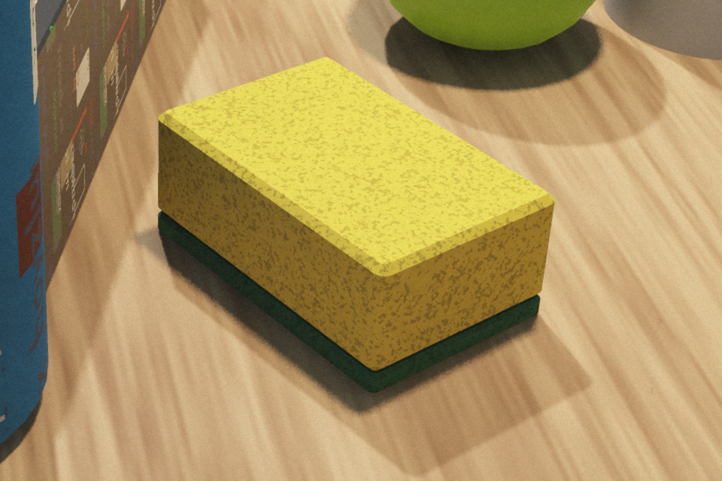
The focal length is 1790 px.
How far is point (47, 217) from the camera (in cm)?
45.2
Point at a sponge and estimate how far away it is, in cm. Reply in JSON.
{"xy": [353, 219], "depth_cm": 43.1}
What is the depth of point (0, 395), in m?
0.395
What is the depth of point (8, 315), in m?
0.388
